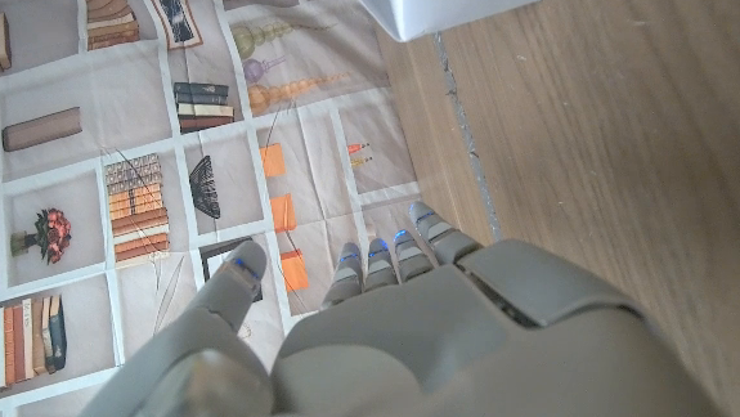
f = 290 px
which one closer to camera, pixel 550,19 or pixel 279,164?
Between pixel 550,19 and pixel 279,164, the lens is nearest to pixel 550,19.
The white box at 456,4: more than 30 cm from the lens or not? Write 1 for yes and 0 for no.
0
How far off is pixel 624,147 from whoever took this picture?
Looking through the camera, pixel 624,147 is about 12.7 cm away.
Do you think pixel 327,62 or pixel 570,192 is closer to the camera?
Of pixel 327,62 and pixel 570,192, the lower depth value goes to pixel 570,192.
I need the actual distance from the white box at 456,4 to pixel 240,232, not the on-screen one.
The white box at 456,4 and pixel 240,232 sit about 47.8 cm from each other.
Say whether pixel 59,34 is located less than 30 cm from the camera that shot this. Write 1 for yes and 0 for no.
0
